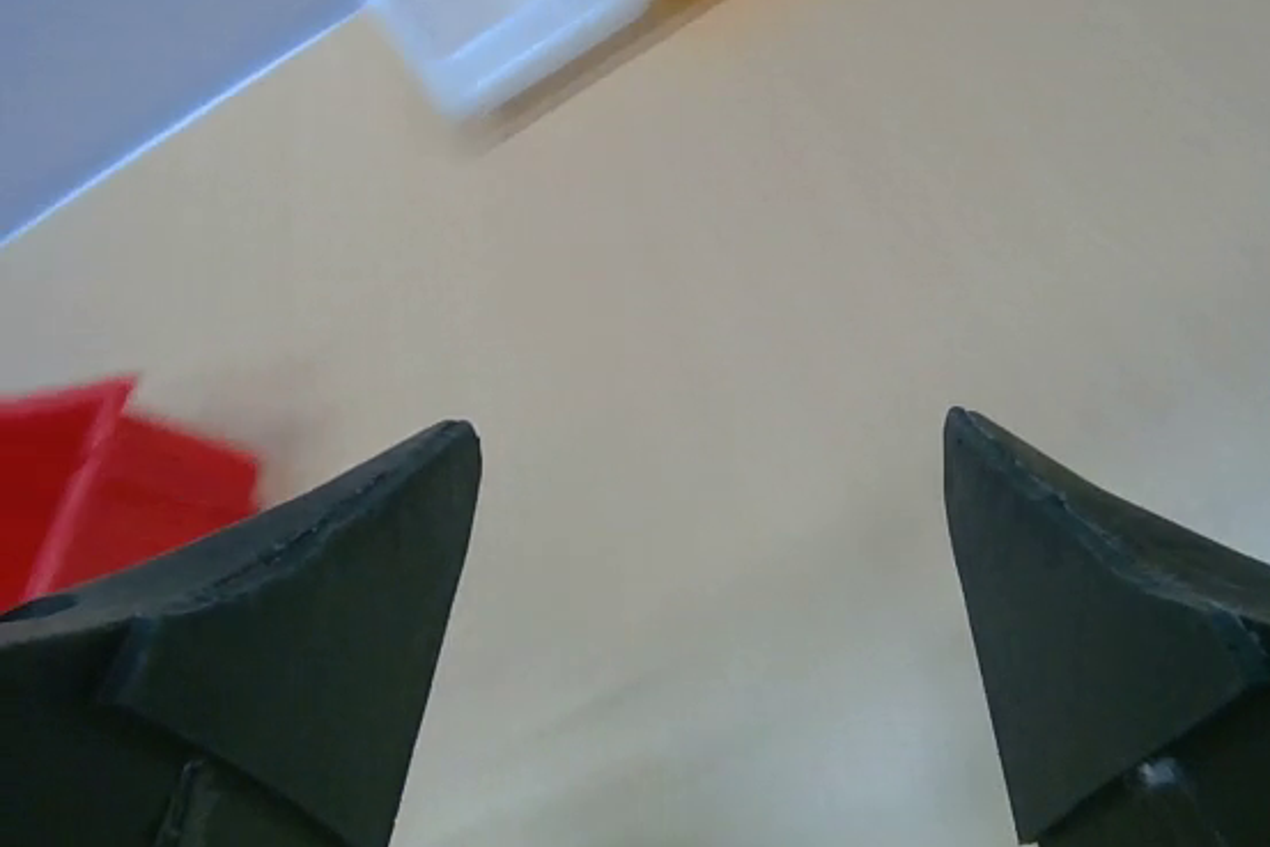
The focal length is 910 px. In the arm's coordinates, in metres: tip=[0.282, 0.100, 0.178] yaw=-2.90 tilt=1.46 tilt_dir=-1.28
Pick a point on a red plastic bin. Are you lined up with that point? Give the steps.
Red plastic bin: at (109, 487)
Spot straight below the gripper: (948, 647)
Gap right in the picture ~ -0.299 m
Gap up in the picture ~ 0.074 m
Picture right, in the arm's axes = (cos(yaw), sin(yaw)) = (cos(-2.90), sin(-2.90)) = (-0.971, -0.239)
Picture up, in the arm's axes = (-sin(yaw), cos(yaw)) = (0.239, -0.971)
Move = gap right * picture right + gap up * picture up = -0.299 * (-0.971, -0.239) + 0.074 * (0.239, -0.971) = (0.308, 0.000) m
New position = tip + move = (0.282, 0.100) + (0.308, 0.000) = (0.590, 0.100) m
Length of the move = sqrt(0.308**2 + 0.000**2) = 0.308 m
Lined up (within 0.02 m)? 0.308 >= 0.02, so no
